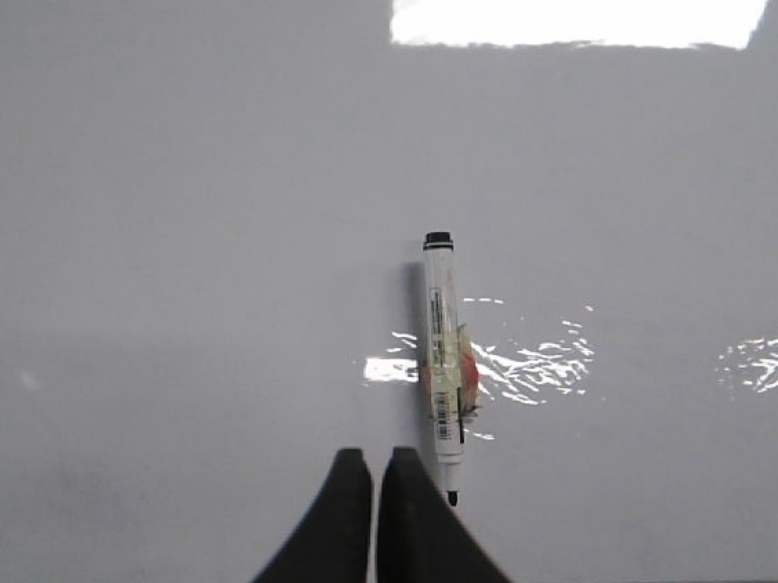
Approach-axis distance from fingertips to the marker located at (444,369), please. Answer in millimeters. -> 206 mm
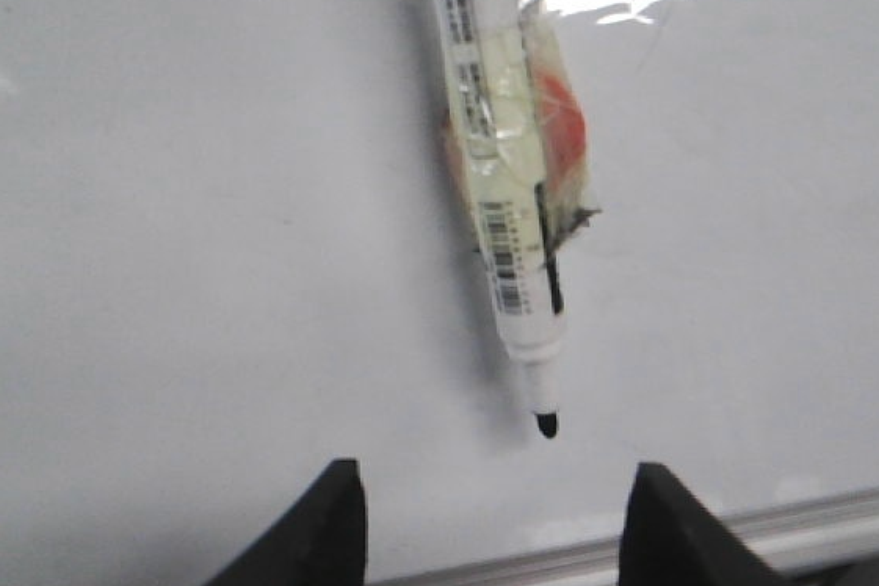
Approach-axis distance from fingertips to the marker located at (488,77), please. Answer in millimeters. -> 49 mm
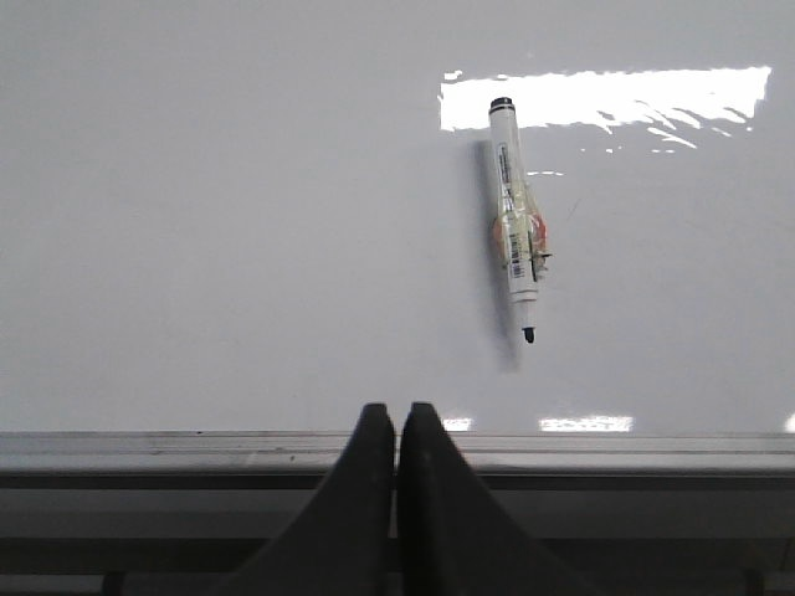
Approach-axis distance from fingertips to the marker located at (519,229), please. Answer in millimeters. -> 213 mm
